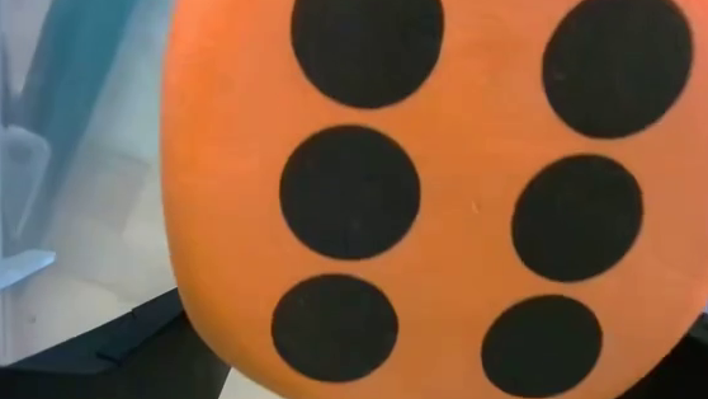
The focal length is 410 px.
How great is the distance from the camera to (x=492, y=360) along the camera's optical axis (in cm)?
6.1

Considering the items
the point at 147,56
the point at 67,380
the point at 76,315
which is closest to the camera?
the point at 67,380

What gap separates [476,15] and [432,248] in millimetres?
30

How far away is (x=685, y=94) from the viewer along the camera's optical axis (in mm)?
50

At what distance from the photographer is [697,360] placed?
2.45 inches

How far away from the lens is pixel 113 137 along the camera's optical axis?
0.201 meters

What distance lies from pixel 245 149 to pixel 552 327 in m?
0.051

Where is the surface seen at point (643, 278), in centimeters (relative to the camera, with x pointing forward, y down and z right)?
(5.7, 1.1, 4.1)

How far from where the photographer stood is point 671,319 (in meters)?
0.058

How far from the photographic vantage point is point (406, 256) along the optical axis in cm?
5.8

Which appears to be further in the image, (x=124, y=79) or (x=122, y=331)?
(x=124, y=79)

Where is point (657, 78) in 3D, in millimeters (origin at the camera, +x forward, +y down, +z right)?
(49, -15, 37)

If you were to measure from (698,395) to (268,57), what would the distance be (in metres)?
0.082

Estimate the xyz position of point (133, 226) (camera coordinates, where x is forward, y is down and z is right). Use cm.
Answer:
(21.1, 1.4, -11.2)

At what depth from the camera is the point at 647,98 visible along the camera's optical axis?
50 millimetres

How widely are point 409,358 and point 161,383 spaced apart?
41 millimetres

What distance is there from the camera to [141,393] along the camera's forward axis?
6.3 cm

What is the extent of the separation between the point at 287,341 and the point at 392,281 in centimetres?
1.9

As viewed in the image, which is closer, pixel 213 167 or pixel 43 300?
pixel 213 167

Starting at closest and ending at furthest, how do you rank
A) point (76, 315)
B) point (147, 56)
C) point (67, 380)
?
point (67, 380) → point (147, 56) → point (76, 315)

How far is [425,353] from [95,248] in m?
0.206

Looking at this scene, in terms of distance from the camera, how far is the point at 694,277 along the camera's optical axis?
0.057 metres
